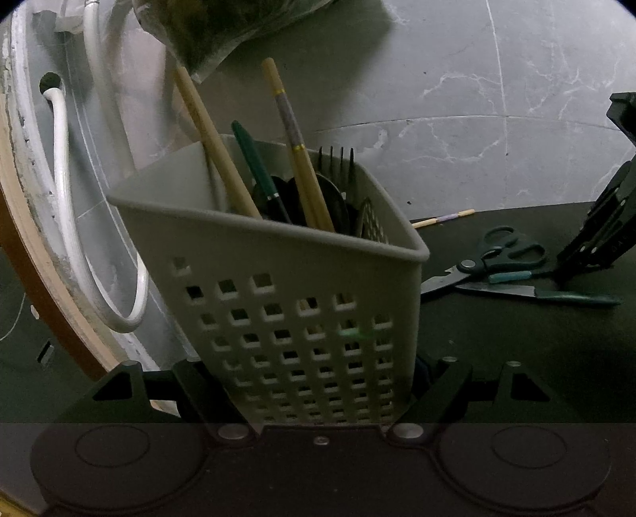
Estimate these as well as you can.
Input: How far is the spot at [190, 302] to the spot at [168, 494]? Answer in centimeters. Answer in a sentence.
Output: The 3D distance between the spot at [190, 302] and the spot at [168, 494] comes to 5.4 centimeters.
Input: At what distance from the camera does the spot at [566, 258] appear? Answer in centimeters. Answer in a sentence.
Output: In camera coordinates, the spot at [566, 258] has a depth of 24.6 centimeters.
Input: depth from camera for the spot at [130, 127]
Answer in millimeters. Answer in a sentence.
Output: Seen from the camera, the spot at [130, 127] lies at a depth of 326 millimeters.
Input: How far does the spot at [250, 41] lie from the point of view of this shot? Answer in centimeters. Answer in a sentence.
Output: The distance between the lens and the spot at [250, 41] is 27.5 centimeters.
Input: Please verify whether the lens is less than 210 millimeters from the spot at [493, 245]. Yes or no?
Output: No
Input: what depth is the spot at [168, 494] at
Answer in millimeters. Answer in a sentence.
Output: From the viewpoint of this photo, the spot at [168, 494] is 36 millimeters away.
